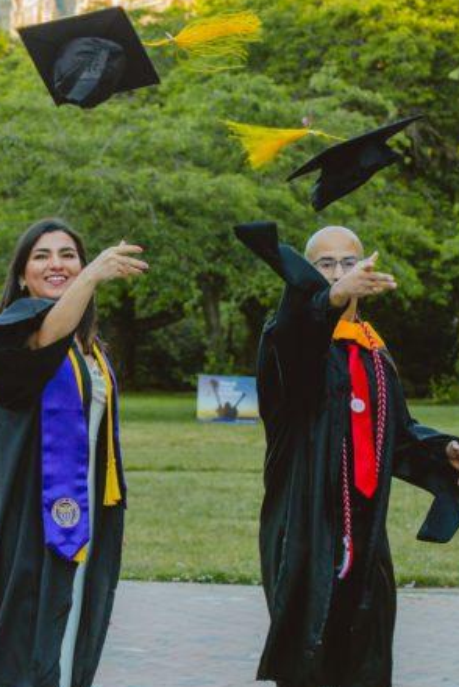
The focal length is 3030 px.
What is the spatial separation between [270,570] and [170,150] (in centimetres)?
4548

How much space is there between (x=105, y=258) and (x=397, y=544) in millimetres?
14171

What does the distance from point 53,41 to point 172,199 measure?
4221cm

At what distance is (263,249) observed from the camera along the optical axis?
30.1ft

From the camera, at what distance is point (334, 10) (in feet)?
235

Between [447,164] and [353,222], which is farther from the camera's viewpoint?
[447,164]

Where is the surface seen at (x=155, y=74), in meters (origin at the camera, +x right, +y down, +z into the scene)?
(-0.24, -0.89, 9.97)

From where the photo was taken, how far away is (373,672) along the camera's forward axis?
950 centimetres

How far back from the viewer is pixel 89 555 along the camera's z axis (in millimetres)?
9008

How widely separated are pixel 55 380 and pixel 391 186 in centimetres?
5967

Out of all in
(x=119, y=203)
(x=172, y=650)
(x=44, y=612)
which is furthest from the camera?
(x=119, y=203)

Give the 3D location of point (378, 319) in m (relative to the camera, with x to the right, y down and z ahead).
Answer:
(3.83, -0.62, 77.73)

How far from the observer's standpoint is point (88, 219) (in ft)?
171

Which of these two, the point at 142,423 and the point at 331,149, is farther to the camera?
the point at 142,423

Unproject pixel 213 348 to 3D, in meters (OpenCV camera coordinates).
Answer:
(-0.32, 0.11, 58.17)

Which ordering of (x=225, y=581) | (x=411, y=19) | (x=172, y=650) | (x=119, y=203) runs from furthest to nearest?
(x=411, y=19) > (x=119, y=203) > (x=225, y=581) > (x=172, y=650)

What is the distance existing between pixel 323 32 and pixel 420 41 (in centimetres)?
275

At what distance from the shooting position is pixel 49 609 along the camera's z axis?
28.6 feet

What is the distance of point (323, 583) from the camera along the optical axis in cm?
923

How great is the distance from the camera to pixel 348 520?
9381 mm

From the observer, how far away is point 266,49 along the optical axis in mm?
72768

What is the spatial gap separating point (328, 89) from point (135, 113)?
638cm

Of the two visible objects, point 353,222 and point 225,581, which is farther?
point 353,222
